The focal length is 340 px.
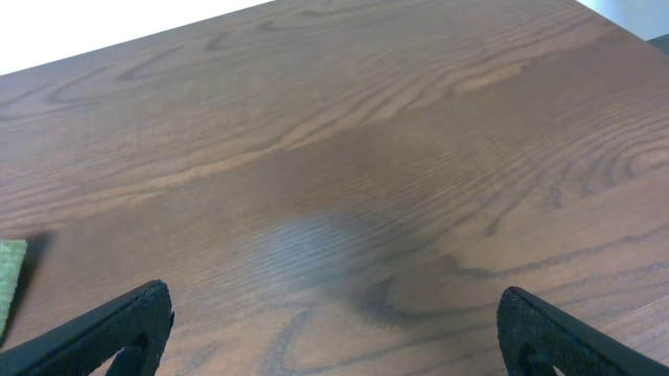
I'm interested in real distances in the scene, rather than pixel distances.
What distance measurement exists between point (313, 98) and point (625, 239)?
35.8 centimetres

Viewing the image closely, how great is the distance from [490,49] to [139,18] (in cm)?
54.7

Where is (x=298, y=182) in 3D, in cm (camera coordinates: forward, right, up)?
(36.7, -3.6, 0.5)

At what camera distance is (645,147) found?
354 millimetres

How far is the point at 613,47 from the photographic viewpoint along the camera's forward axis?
448 mm

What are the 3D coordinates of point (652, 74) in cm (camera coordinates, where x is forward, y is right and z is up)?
(41.4, 39.5, 13.8)

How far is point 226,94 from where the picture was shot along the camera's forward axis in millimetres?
462

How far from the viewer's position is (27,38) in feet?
1.73

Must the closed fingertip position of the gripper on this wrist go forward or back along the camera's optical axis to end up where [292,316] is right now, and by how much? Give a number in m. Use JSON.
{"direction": "forward", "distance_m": 0.193}

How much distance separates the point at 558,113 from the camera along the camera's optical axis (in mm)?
391

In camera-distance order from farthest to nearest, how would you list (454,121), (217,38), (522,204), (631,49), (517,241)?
(217,38), (631,49), (454,121), (522,204), (517,241)

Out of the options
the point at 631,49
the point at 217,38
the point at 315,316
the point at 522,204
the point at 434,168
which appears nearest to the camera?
the point at 315,316

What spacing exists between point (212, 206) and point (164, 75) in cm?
26.3

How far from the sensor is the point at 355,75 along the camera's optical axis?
1.507ft

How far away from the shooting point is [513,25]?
1.623 ft

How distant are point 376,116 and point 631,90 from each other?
1.004 feet

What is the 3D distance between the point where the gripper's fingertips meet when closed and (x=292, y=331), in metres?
0.21

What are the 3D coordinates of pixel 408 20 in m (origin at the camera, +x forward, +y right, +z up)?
(0.524, 0.119, 0.258)

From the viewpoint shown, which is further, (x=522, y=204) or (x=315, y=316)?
(x=522, y=204)

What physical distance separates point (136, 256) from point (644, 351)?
437 mm

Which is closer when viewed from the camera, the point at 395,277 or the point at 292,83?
the point at 395,277

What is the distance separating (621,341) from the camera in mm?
256

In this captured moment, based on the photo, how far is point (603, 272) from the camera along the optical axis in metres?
0.29

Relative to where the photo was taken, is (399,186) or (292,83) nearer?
(399,186)

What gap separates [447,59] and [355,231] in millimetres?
290

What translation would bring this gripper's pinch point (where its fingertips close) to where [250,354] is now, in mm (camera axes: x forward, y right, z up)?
(179, -65, -101)

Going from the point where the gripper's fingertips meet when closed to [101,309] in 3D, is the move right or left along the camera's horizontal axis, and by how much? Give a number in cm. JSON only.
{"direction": "left", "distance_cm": 5.0}
